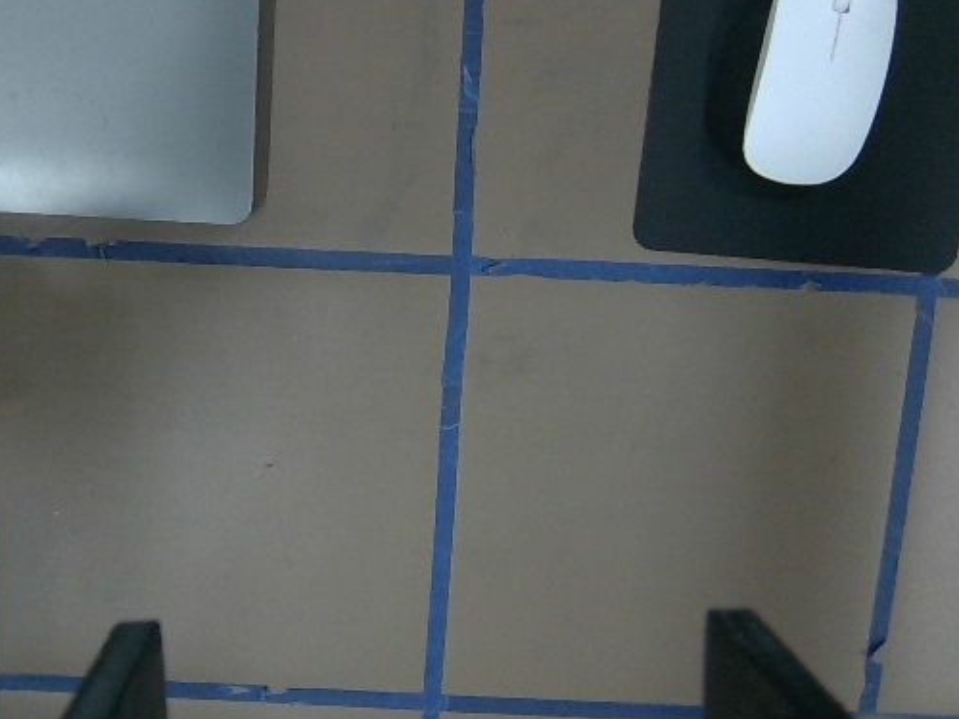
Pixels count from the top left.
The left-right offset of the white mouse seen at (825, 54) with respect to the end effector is 20.1 cm to the right.
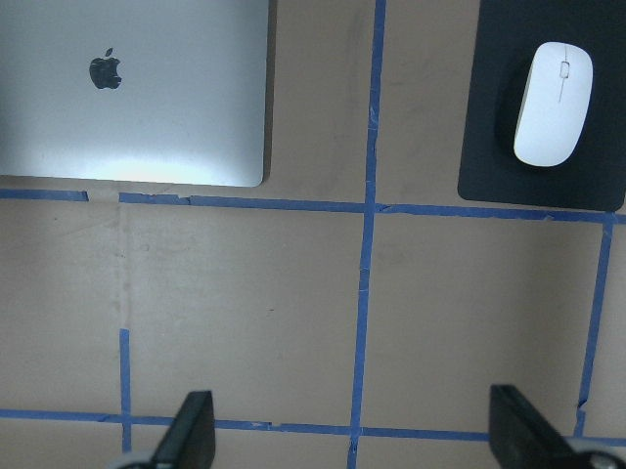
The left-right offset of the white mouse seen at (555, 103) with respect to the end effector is 20.4 cm to the right.
